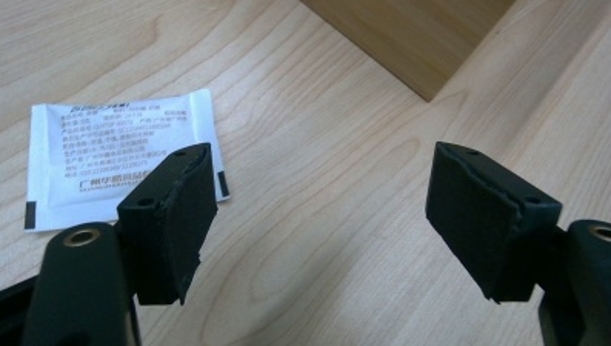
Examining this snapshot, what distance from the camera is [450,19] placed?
139 millimetres

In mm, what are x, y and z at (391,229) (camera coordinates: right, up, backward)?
(36, -24, -139)

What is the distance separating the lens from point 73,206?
11.6cm

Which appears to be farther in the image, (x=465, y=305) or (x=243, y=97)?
(x=243, y=97)

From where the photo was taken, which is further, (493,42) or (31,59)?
(493,42)

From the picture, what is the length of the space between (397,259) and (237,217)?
66 mm

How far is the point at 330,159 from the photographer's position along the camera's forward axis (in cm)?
14.7

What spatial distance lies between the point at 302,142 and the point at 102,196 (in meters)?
0.081

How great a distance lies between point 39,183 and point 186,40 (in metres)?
0.089

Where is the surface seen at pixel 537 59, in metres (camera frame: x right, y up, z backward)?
(0.144, 0.070, -0.208)

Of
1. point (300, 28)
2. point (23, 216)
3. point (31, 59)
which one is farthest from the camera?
point (300, 28)

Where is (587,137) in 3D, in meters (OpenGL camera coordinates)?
(0.156, 0.020, -0.186)

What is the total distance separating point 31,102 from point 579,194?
25.2 centimetres

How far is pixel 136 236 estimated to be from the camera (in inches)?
2.77

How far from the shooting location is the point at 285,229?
13.0 centimetres

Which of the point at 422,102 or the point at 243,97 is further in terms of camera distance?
the point at 422,102

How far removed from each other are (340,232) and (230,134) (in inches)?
2.45

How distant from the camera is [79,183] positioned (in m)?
0.120

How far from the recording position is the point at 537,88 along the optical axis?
195 millimetres

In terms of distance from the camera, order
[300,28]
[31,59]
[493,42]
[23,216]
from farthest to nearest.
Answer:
[493,42] > [300,28] > [31,59] > [23,216]

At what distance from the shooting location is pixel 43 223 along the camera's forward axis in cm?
11.3

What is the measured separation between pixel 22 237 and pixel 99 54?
0.273 feet

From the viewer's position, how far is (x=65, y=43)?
0.480 feet
